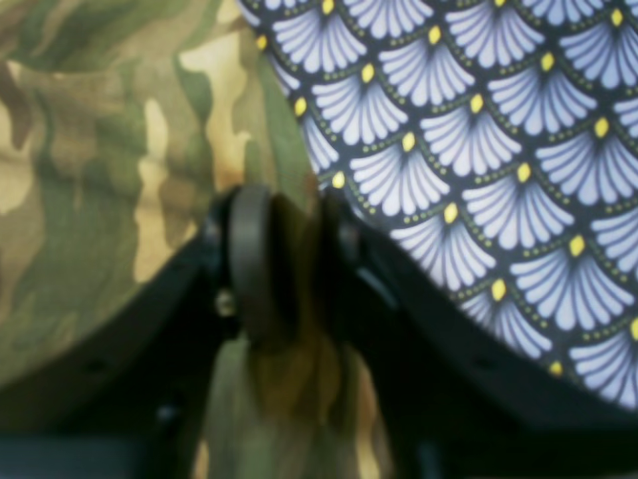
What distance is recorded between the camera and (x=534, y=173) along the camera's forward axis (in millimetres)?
120

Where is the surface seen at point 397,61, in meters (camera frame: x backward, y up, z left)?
(-0.124, 0.060, -0.026)

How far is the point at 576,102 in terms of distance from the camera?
0.123 meters

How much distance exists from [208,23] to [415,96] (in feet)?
0.256

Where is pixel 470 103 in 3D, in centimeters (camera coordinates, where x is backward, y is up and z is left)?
(-12.2, 4.4, -4.9)

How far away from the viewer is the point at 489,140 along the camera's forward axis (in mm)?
121

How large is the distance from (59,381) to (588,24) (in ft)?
0.574

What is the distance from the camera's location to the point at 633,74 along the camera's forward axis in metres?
0.125

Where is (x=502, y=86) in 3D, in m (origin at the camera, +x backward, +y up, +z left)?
(-0.123, 0.050, -0.060)

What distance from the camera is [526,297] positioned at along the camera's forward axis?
117 millimetres

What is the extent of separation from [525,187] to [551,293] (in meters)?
0.034

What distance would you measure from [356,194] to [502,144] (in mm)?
49

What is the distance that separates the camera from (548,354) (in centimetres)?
11.5

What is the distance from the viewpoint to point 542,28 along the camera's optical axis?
12.6 cm

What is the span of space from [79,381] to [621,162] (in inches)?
6.14

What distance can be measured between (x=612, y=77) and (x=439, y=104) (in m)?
0.057

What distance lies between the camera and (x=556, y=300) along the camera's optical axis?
117 mm

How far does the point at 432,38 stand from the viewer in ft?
0.411
